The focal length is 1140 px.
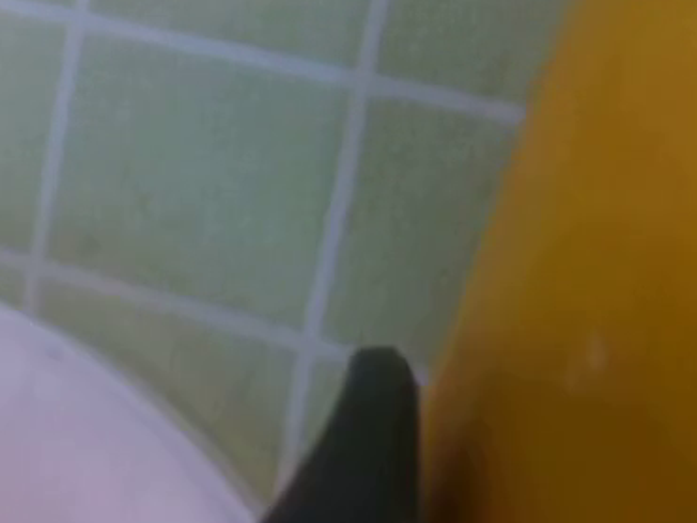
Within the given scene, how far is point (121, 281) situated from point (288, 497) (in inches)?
5.08

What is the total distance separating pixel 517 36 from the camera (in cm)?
18.5

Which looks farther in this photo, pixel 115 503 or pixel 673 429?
pixel 115 503

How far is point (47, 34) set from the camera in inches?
8.45

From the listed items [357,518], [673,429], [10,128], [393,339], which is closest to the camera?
[357,518]

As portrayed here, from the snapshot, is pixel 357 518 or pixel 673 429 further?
pixel 673 429

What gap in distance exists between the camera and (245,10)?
0.201 m

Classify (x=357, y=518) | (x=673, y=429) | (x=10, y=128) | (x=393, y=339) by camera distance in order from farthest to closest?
(x=10, y=128) > (x=393, y=339) > (x=673, y=429) > (x=357, y=518)

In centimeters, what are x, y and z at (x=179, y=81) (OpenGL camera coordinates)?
(-3.1, 3.3, -20.6)

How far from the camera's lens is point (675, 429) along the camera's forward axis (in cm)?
14.3

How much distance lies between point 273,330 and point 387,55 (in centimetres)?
5.3

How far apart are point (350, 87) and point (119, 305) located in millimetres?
61

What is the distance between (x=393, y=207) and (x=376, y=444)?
0.100 metres

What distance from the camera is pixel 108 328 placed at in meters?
0.216

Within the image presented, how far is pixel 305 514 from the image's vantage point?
0.291 feet

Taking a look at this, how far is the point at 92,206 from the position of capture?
0.706 ft

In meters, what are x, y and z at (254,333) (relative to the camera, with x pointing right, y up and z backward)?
(-0.017, -0.013, -0.206)

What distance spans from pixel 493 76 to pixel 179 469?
9.0 centimetres

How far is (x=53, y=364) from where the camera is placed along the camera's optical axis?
0.689ft

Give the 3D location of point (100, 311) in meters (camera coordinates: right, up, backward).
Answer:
(-0.047, -0.009, -0.216)

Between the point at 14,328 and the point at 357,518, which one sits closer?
the point at 357,518

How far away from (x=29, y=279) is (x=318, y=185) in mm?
63

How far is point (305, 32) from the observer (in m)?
0.197
